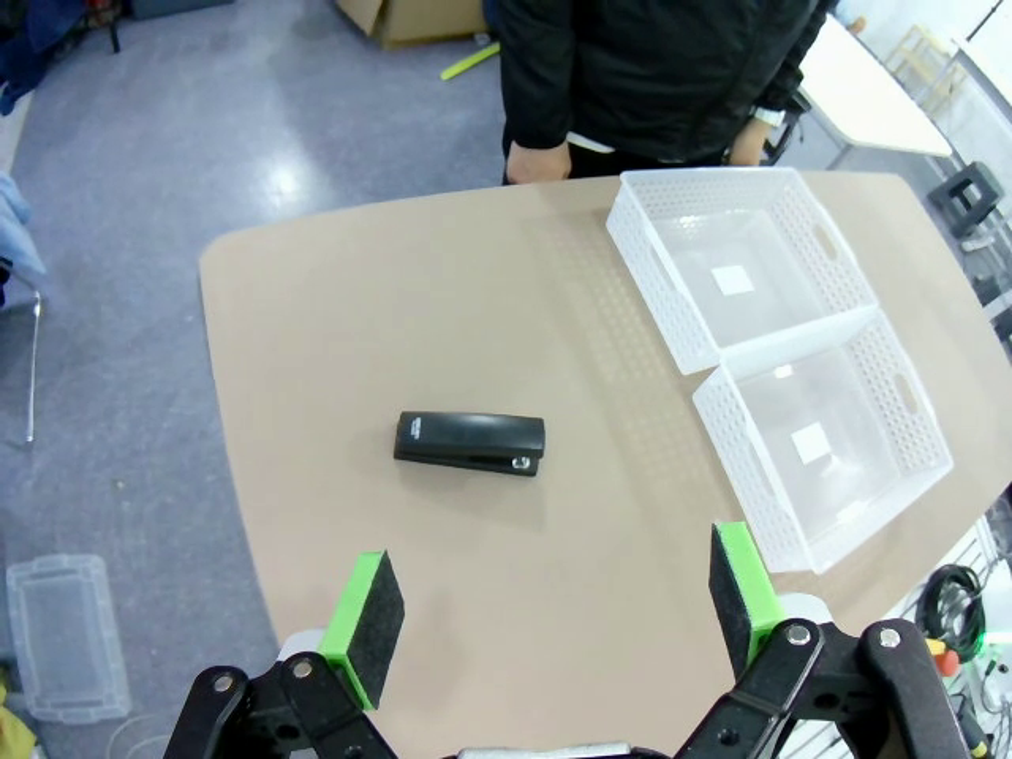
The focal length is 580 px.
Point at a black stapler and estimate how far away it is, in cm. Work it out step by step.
Position in the image: (468, 443)
Opposite edges: (396, 433), (544, 448)
Size in pixels = √((544 - 396)² + (448 - 433)²) = 149 px
Real size ≈ 11.3 cm
Distance from the camera = focal length × real size / size in pixels = 580 × 11.3 / 149 = 44.0 cm
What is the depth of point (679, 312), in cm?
53.0
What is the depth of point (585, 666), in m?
0.425
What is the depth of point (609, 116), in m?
0.716
